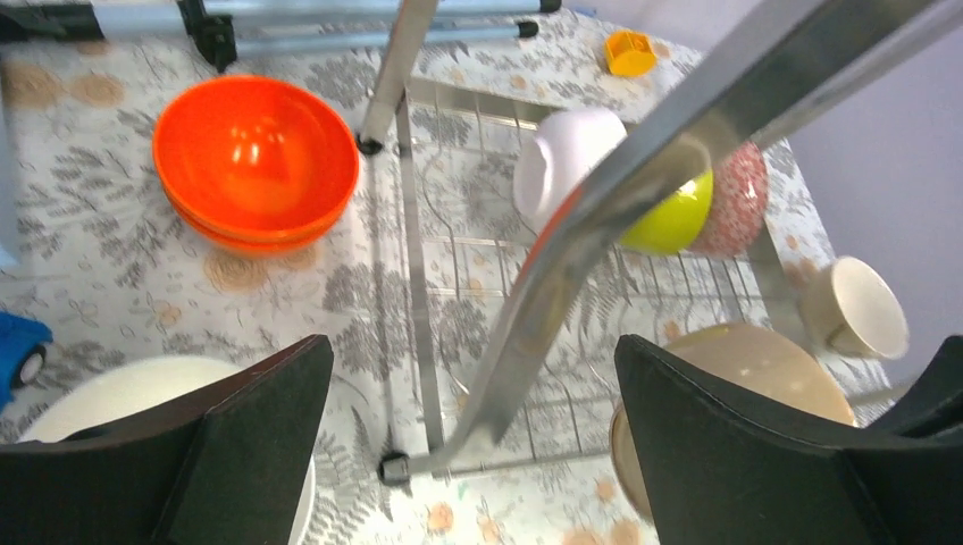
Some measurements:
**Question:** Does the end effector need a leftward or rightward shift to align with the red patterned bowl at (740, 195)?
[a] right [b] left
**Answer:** [a] right

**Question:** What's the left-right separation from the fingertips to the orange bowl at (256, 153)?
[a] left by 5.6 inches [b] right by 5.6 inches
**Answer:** [a] left by 5.6 inches

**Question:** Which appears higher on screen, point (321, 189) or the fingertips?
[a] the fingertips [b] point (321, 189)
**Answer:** [b] point (321, 189)

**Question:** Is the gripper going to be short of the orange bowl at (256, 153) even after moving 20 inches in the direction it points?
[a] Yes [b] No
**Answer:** [b] No

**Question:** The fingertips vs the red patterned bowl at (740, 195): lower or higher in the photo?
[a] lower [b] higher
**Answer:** [a] lower

